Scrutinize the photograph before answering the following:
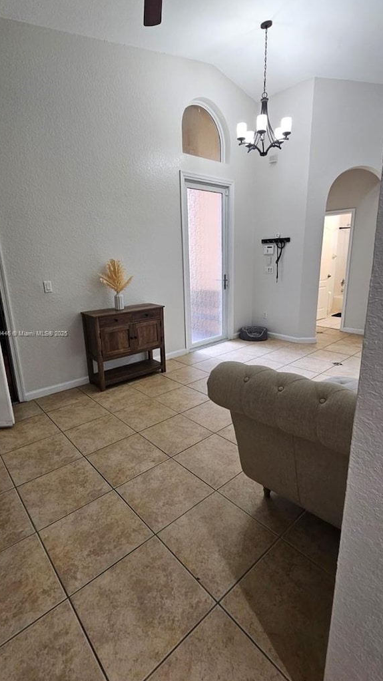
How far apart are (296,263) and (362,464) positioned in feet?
14.7

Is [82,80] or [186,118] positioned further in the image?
[186,118]

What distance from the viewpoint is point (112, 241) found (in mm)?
3523

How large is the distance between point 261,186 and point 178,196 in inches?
67.4

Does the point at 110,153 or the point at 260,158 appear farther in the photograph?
the point at 260,158

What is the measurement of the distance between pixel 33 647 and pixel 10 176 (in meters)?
3.22

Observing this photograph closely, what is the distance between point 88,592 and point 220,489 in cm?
86

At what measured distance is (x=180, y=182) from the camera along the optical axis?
3.99 meters

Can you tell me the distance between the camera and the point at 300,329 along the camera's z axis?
4.94 metres

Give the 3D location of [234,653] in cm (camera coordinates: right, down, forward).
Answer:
(16, 113, 117)

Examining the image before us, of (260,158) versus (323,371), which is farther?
(260,158)

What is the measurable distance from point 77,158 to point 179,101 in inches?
63.4

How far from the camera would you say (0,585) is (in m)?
1.44

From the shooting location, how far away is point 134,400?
319 centimetres

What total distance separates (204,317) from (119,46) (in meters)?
3.27

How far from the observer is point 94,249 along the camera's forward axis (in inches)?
134

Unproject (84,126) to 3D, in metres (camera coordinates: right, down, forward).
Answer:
(-1.07, -2.15, 3.13)

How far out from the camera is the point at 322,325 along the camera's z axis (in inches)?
245

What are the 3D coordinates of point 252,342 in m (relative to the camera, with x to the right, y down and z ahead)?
(0.99, 0.03, 5.10)

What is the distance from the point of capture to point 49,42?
9.18ft

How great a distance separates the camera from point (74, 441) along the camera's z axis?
2.51m

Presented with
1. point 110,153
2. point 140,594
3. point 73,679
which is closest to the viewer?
point 73,679

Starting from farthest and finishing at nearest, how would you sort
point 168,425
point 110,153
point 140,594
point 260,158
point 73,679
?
point 260,158 > point 110,153 > point 168,425 > point 140,594 > point 73,679
